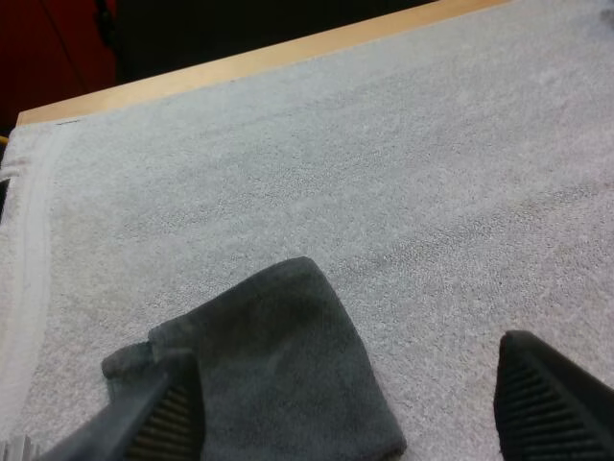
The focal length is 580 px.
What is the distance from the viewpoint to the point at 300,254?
1.146 ft

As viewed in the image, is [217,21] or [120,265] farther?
[217,21]

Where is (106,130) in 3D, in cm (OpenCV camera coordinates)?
(-16.8, -8.7, 46.5)

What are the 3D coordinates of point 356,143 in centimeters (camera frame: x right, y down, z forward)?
(2.7, -6.8, 41.2)

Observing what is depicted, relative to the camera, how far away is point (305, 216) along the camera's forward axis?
14.52 inches

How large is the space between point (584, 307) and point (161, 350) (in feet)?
0.72

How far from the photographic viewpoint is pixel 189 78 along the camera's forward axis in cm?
50.0

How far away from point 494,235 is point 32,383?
266 millimetres

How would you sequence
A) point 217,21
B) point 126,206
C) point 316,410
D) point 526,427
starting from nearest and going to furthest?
point 526,427
point 316,410
point 126,206
point 217,21

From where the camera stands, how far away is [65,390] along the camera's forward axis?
305mm

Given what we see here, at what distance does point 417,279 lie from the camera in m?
0.33

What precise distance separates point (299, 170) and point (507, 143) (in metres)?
0.14

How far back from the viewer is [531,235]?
334mm

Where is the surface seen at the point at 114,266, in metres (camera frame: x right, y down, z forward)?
(-0.124, 0.016, 0.359)

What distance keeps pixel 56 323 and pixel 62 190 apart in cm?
12.1

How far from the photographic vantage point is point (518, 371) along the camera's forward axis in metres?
0.09

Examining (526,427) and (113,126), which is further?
(113,126)

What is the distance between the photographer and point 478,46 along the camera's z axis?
0.47 metres

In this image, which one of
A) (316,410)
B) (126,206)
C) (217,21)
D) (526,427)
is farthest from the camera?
(217,21)

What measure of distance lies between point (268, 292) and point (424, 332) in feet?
0.29

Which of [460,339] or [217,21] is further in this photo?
[217,21]

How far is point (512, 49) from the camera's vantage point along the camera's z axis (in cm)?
46.7

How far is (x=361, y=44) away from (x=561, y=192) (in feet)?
0.76
